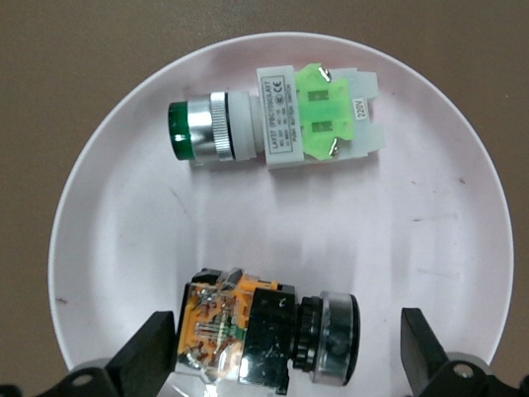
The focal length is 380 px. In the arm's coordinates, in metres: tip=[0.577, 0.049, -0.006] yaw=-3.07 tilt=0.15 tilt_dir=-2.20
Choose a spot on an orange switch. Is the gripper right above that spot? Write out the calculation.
Orange switch: at (265, 328)
Spot straight below the gripper: (289, 318)
Gap right in the picture: about -0.010 m
Gap up in the picture: about 0.006 m (as if seen from straight overhead; perspective puts the point's pixel below the landing spot)
Picture right, in the arm's axes = (cos(yaw), sin(yaw)) = (cos(-3.07), sin(-3.07)) = (-0.997, -0.072)
Picture up, in the arm's axes = (-sin(yaw), cos(yaw)) = (0.072, -0.997)
Move = gap right * picture right + gap up * picture up = -0.010 * (-0.997, -0.072) + 0.006 * (0.072, -0.997) = (0.010, -0.005) m
Goal = tip + move = (0.577, 0.049) + (0.010, -0.005) = (0.587, 0.044) m
Distance to move = sqrt(0.010^2 + (-0.005)^2) = 0.011 m
Lined up (within 0.02 m)? 0.011 < 0.02, so yes
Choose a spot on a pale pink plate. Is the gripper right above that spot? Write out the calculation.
Pale pink plate: at (440, 229)
Spot straight below the gripper: (289, 318)
Gap right in the picture: about 0.071 m
Gap up in the picture: about 0.035 m
Picture right, in the arm's axes = (cos(yaw), sin(yaw)) = (cos(-3.07), sin(-3.07)) = (-0.997, -0.072)
Picture up, in the arm's axes = (-sin(yaw), cos(yaw)) = (0.072, -0.997)
Move = gap right * picture right + gap up * picture up = 0.071 * (-0.997, -0.072) + 0.035 * (0.072, -0.997) = (-0.068, -0.040) m
Goal = tip + move = (0.577, 0.049) + (-0.068, -0.040) = (0.509, 0.009) m
Distance to move = sqrt((-0.068)^2 + (-0.040)^2) = 0.079 m
Lined up (within 0.02 m)? 0.079 >= 0.02, so no
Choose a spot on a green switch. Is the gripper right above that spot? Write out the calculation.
Green switch: at (275, 118)
Spot straight below the gripper: (289, 318)
Gap right in the picture: about -0.004 m
Gap up in the picture: about 0.083 m
Picture right, in the arm's axes = (cos(yaw), sin(yaw)) = (cos(-3.07), sin(-3.07)) = (-0.997, -0.072)
Picture up, in the arm's axes = (-sin(yaw), cos(yaw)) = (0.072, -0.997)
Move = gap right * picture right + gap up * picture up = -0.004 * (-0.997, -0.072) + 0.083 * (0.072, -0.997) = (0.010, -0.082) m
Goal = tip + move = (0.577, 0.049) + (0.010, -0.082) = (0.587, -0.033) m
Distance to move = sqrt(0.010^2 + (-0.082)^2) = 0.083 m
Lined up (within 0.02 m)? 0.083 >= 0.02, so no
